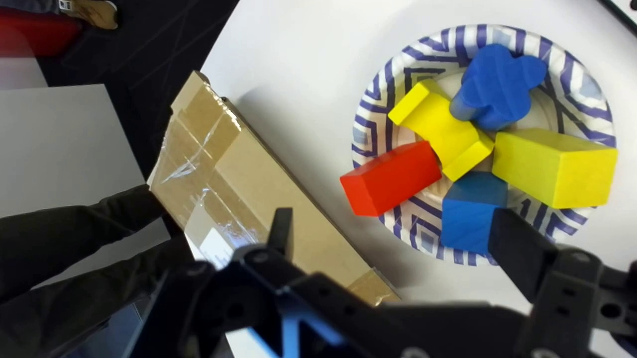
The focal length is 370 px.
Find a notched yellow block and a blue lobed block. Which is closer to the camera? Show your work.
Notched yellow block: pixel (442, 129), depth ≈ 22.6 cm
Blue lobed block: pixel (497, 87), depth ≈ 18.9 cm
Compare the depths: 18.9 < 22.6
Answer: blue lobed block
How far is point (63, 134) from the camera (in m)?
1.42
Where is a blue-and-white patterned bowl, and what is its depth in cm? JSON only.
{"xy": [369, 134], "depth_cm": 24.8}
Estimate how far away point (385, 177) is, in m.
0.23
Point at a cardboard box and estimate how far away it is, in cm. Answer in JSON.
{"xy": [279, 183], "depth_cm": 27.1}
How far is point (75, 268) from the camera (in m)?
1.25
